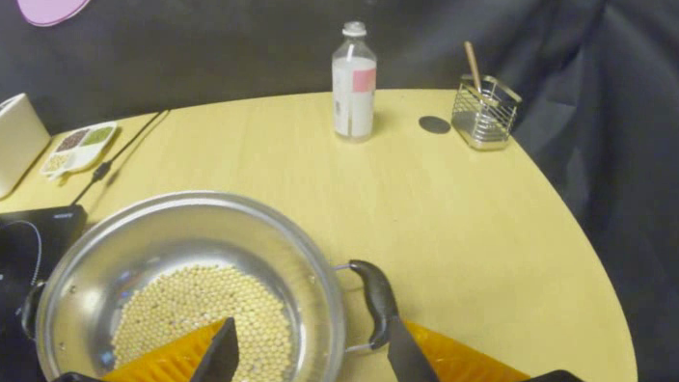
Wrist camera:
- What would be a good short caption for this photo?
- Gripper at a pan of yellow beans
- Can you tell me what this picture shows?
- A large metal pan holding round, pale yellow bean-like items sits on a light wooden table, with a bottle, a small wire basket and a sectioned tray further back and orange and black gripper fingers in front.
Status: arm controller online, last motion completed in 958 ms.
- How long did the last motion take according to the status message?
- The last motion took 958 ms.
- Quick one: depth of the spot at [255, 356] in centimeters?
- 23.0 cm
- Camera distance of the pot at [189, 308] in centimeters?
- 26.4 cm
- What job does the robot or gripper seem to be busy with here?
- It seems to be doing a cooking-style task with the pan of round, pale yellow items.
